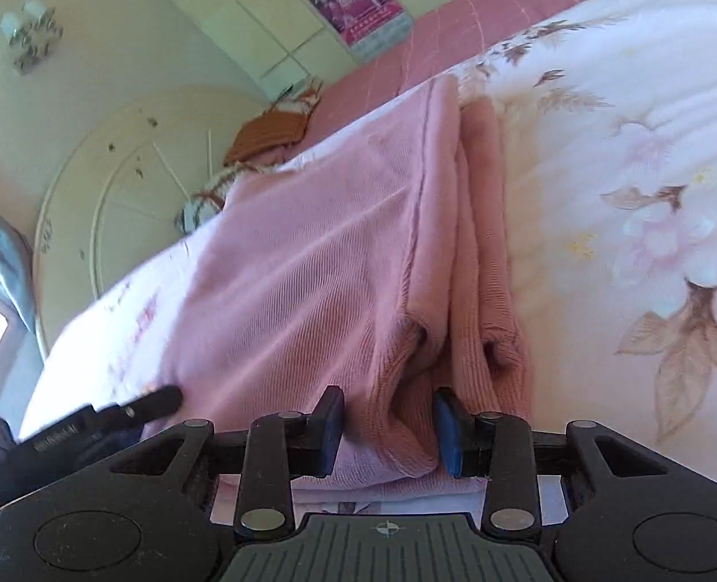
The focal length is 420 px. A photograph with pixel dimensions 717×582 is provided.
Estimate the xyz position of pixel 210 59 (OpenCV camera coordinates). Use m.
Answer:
(-0.892, -1.350, 2.120)

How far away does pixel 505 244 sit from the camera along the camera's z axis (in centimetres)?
19.6

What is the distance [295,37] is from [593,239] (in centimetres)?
254.6

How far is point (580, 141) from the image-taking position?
0.647ft

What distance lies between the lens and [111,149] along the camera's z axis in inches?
56.02

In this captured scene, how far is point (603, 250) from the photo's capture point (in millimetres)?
158

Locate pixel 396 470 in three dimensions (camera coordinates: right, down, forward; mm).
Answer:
(11, 56, 123)

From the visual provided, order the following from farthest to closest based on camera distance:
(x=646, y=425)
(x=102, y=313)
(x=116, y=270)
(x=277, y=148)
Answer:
(x=277, y=148)
(x=116, y=270)
(x=102, y=313)
(x=646, y=425)

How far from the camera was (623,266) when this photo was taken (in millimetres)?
147

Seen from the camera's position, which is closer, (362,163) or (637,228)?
(637,228)

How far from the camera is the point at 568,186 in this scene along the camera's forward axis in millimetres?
189

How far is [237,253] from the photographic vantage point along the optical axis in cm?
24.8

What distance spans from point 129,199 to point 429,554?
169.8 cm

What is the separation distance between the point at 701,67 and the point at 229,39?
2.657 m

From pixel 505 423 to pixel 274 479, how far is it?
0.053m

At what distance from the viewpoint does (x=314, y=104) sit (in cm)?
188.4

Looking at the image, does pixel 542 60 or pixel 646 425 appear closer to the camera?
pixel 646 425

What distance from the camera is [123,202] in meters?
1.416

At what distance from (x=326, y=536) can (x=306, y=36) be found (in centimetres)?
263.9

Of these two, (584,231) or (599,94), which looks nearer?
(584,231)

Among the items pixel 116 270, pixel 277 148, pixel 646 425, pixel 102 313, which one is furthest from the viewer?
pixel 277 148

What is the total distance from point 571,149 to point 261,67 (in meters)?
2.606

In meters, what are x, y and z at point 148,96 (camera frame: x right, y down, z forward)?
(-0.992, -0.900, 1.651)
